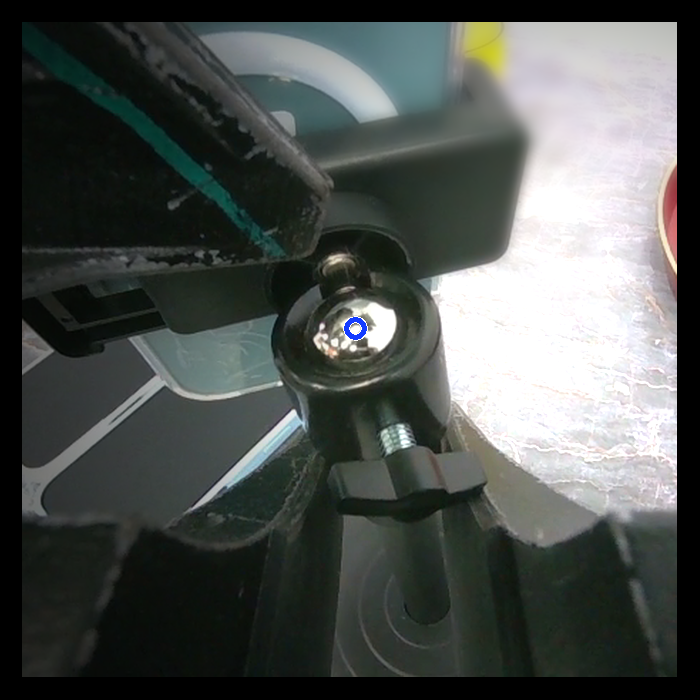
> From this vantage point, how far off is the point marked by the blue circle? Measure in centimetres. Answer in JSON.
{"result_cm": 8.7}
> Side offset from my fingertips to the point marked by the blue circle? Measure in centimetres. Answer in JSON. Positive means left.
{"left_cm": 0.6}
